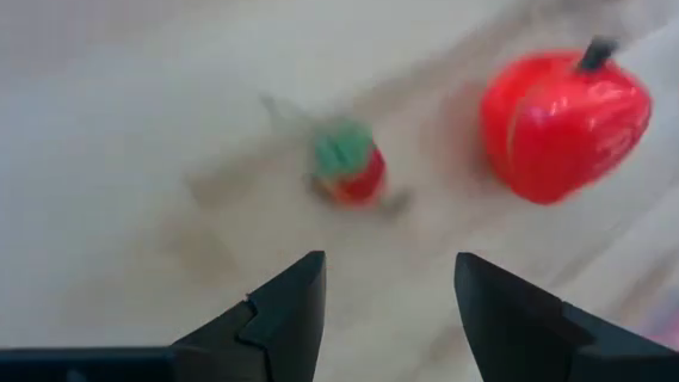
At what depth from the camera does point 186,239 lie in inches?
5.55

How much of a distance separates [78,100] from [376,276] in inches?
4.96

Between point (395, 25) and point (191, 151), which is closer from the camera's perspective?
point (191, 151)

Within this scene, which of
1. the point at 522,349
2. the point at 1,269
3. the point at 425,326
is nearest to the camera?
the point at 522,349

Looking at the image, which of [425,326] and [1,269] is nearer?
[1,269]

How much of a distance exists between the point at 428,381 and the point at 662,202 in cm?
17.7

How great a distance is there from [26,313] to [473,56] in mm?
200

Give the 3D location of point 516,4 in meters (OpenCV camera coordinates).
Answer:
(0.088, -0.093, 0.189)

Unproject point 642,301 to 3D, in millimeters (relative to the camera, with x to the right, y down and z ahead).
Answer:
(173, 63, 210)

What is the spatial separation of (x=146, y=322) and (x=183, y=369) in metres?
0.117

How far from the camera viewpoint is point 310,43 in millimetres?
157

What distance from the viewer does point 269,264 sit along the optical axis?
0.149 m

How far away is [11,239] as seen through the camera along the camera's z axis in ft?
0.413

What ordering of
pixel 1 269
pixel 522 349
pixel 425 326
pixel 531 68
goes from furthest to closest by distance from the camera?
pixel 425 326 → pixel 531 68 → pixel 1 269 → pixel 522 349

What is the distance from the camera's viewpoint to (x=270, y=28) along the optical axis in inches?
6.00

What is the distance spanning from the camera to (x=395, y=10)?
0.554 feet

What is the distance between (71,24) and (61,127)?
0.034 metres

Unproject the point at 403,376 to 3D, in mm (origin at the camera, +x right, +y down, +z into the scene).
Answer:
(28, 81, 164)

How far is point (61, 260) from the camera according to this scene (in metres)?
0.130

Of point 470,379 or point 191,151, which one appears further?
point 470,379

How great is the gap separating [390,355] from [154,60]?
0.147 metres

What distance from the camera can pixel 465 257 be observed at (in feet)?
0.329

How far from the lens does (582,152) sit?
0.449 ft
